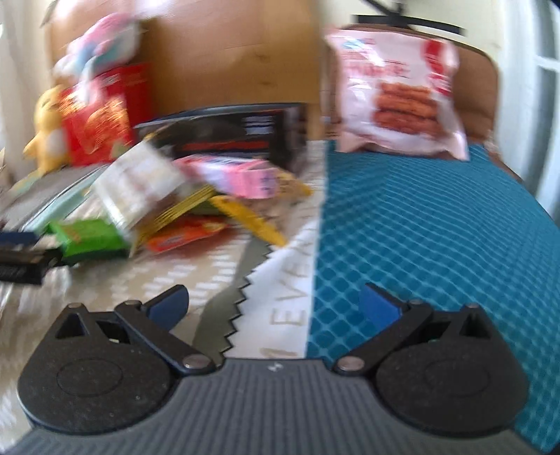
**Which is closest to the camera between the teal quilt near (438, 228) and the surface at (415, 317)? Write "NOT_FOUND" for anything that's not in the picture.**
The surface at (415, 317).

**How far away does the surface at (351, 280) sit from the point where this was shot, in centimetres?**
16.2 cm.

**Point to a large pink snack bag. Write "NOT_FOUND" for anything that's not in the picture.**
(396, 95)

